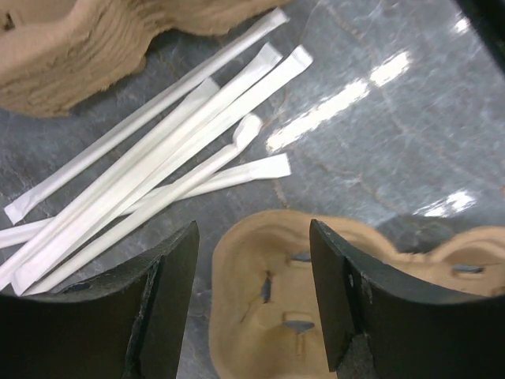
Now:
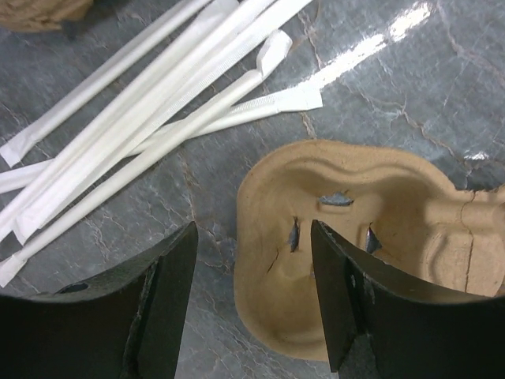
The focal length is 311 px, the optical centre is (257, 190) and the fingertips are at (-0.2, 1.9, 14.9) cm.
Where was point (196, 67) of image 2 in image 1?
[182, 140]
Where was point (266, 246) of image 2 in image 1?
[239, 299]
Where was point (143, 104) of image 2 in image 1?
[136, 171]
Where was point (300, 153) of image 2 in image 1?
[271, 218]
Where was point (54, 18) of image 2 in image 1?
[64, 107]
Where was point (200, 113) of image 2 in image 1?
[185, 179]
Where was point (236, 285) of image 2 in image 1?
[210, 337]
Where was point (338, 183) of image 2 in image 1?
[300, 245]
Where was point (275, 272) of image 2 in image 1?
[249, 322]
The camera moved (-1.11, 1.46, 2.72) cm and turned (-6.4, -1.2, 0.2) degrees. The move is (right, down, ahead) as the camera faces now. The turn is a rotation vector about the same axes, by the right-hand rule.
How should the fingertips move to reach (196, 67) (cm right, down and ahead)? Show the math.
Same point in image 1: (182, 140)
Lens distortion: small
With the camera's turn undone = (182, 140) rotated by (6.4, 1.2, -0.2) degrees = (187, 104)
Parallax in y = 104 - 67 = 37 px
Pixels from centre = 104 - 190 = -86 px
Depth = (focal length * move down - pixels from centre * move ahead) / parallax = (311 * 1.46 - (-86) * 2.72) / 37 = (454.06 - (-233.92)) / 37 = 687.98 / 37 = 18.6 cm
Right of the camera = (x - centre x) * depth / focal length = (196 - 257) * 18.6 / 311 = -3.6 cm
Down from the camera = (y - centre y) * depth / focal length = (67 - 190) * 18.6 / 311 = -7.4 cm
Offset = (right, down, depth) - fingertips = (-3.6, -7.4, 18.6) - (-0.2, 1.9, 14.9) = (-3.4, -9.3, 3.7) cm
Between the fingers? no
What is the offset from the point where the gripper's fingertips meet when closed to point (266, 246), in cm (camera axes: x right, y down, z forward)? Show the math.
Same point in image 1: (239, 299)
Lens distortion: small
With the camera's turn undone = (239, 299) rotated by (6.4, 1.2, -0.2) degrees = (246, 261)
Parallax in x = 246 - 266 = -20 px
Pixels from centre = 246 - 257 = -11 px
Depth = (focal length * move right - pixels from centre * move ahead) / parallax = (311 * (-1.11) - (-11) * 2.72) / (-20) = (-345.21 - (-29.92)) / (-20) = -315.29 / (-20) = 15.8 cm
Right of the camera = (x - centre x) * depth / focal length = (266 - 257) * 15.8 / 311 = 0.5 cm
Down from the camera = (y - centre y) * depth / focal length = (246 - 190) * 15.8 / 311 = 2.8 cm
Offset = (right, down, depth) - fingertips = (0.5, 2.8, 15.8) - (-0.2, 1.9, 14.9) = (0.7, 0.9, 0.9) cm
Between the fingers? maybe
